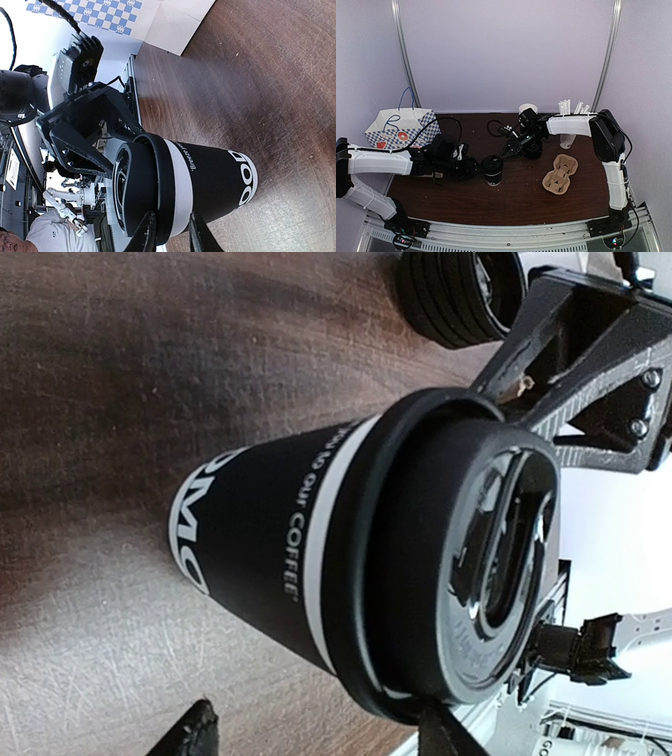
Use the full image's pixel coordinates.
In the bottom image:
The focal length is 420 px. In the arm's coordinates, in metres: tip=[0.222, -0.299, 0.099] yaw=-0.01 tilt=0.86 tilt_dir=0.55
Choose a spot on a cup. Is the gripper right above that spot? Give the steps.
Cup: pixel (278, 549)
Going straight down, the gripper lands at: (157, 629)
Error right in the image ~ -0.006 m, ignoring height (the point only appears right of the landing spot because of the viewpoint)
Error up in the image ~ 0.043 m
Image right, in the arm's axes = (cos(yaw), sin(yaw)) = (cos(-0.01), sin(-0.01)) = (1.000, -0.010)
Image up, in the arm's axes = (-sin(yaw), cos(yaw)) = (0.010, 1.000)
Move = error right * image right + error up * image up = -0.006 * (1.000, -0.010) + 0.043 * (0.010, 1.000) = (-0.006, 0.043) m
Target = tip + move = (0.222, -0.299) + (-0.006, 0.043) = (0.216, -0.256) m
Distance to move = sqrt((-0.006)**2 + 0.043**2) = 0.043 m
Lined up (within 0.02 m)? 0.043 >= 0.02, so no
